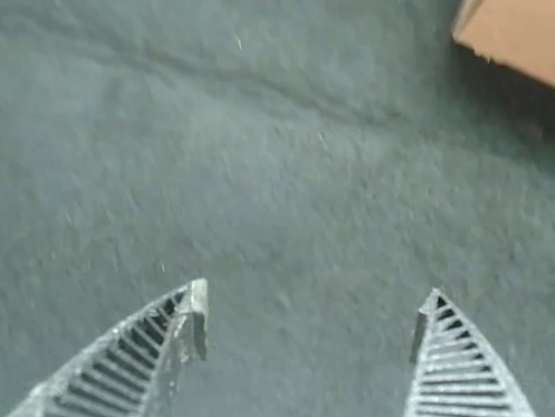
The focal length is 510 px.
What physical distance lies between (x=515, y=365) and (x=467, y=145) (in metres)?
0.073

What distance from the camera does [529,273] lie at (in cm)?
17.1

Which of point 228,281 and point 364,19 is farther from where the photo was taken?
point 364,19

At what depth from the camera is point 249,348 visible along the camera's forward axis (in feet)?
0.489

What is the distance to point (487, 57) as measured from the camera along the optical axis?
7.59 inches

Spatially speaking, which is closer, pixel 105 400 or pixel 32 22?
pixel 105 400

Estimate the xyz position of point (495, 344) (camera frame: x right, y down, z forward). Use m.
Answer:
(0.067, 0.042, 0.161)

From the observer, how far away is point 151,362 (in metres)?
0.094

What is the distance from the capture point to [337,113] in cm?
17.9

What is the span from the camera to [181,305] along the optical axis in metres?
0.112

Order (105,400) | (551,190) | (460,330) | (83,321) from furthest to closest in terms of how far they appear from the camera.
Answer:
(551,190)
(83,321)
(460,330)
(105,400)

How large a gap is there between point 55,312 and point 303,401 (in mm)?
76

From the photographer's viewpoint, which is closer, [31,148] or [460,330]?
[460,330]

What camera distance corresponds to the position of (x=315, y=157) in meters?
0.172

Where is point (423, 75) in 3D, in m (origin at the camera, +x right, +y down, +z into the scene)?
(0.053, -0.048, 0.190)

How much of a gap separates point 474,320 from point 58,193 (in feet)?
0.443

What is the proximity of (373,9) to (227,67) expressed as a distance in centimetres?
6.2

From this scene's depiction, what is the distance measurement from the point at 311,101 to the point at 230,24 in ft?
0.136

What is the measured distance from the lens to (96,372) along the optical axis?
0.290 feet

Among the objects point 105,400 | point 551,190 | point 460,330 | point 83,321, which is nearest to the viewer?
point 105,400

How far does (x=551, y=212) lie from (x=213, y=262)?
11.5 cm

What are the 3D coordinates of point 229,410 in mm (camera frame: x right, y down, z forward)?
(-14, 57, 143)

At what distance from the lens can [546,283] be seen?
0.171 meters
